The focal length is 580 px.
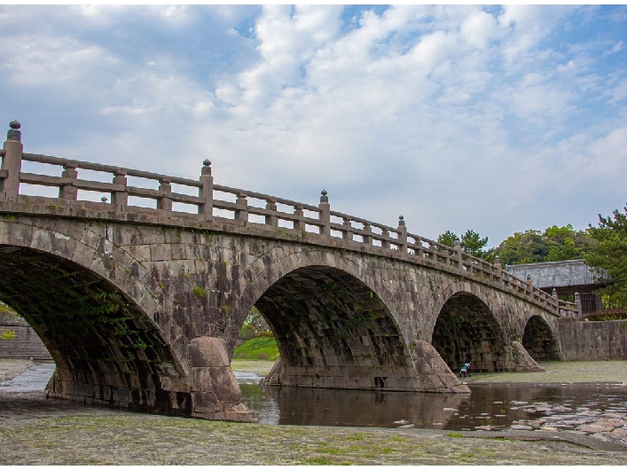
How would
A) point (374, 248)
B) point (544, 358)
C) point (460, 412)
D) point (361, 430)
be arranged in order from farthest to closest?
1. point (544, 358)
2. point (374, 248)
3. point (460, 412)
4. point (361, 430)

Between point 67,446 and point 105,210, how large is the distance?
19.3ft

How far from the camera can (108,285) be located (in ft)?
41.2

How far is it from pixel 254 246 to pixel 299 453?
8883mm

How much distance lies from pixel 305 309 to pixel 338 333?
1648 millimetres

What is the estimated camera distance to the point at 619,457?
7889mm

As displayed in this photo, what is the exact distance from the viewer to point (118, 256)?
1270 cm

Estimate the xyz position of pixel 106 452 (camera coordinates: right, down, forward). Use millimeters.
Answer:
(-2746, 2894, 7621)

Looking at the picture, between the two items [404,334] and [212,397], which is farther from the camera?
[404,334]

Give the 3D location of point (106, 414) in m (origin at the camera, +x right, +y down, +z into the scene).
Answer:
(-4.57, 3.98, 12.69)

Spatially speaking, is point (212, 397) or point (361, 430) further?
point (212, 397)

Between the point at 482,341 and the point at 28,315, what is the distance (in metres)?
23.0

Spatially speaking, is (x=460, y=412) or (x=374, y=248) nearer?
(x=460, y=412)

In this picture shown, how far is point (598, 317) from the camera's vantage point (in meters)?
39.8

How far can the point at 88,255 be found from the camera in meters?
12.2

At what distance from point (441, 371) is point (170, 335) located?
11.6 m

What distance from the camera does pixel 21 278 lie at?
13717mm

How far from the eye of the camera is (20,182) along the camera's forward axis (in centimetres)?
1165

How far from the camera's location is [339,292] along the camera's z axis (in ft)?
69.0

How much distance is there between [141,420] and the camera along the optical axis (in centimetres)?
1131

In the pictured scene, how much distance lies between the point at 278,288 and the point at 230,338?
6.79 metres

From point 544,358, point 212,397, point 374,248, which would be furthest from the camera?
point 544,358

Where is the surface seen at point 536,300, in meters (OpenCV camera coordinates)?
(14.15, 4.13, 36.51)
